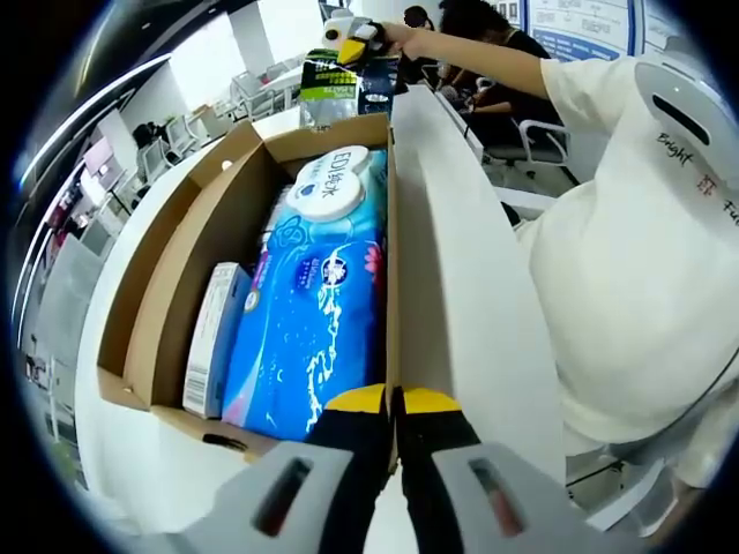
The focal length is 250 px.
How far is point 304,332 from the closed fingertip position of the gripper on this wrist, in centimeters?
4.8

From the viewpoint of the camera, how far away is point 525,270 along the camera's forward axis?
0.647 feet

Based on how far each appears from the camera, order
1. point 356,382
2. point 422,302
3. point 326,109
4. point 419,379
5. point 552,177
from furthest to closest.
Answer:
point 552,177 → point 326,109 → point 422,302 → point 419,379 → point 356,382

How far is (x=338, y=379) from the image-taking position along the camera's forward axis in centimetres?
11.7

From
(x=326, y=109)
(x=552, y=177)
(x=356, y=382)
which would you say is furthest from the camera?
(x=552, y=177)

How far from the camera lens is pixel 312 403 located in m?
0.111

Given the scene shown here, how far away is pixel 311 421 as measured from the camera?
0.106m

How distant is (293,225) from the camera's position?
0.187m

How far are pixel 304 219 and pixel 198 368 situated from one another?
14.0 centimetres

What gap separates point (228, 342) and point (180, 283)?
2.25 inches

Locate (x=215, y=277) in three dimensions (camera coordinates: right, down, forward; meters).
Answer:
(-0.131, -0.003, 0.156)

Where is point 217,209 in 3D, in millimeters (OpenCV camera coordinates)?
(-146, -63, 170)

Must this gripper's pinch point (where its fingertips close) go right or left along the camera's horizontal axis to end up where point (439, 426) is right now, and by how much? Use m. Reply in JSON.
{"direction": "right", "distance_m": 0.021}

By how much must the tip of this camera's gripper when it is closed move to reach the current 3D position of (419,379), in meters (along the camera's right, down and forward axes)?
(0.028, 0.020, 0.041)

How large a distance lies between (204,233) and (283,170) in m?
0.142

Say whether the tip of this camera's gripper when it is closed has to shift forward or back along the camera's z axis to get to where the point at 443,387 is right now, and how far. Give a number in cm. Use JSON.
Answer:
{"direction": "forward", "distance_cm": 3.6}

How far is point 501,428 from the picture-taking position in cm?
13.6

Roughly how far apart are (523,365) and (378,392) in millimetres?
127

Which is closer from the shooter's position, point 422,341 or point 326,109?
point 422,341

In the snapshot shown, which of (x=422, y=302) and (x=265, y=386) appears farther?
(x=422, y=302)

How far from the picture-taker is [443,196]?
0.258 meters

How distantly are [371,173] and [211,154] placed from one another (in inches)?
9.18

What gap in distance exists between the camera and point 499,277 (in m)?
0.198

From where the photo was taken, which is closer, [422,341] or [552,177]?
[422,341]

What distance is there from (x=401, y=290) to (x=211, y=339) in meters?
0.153

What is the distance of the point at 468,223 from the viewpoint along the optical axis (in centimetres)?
23.4

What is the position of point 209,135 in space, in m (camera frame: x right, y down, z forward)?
(-2.606, -2.176, 2.437)
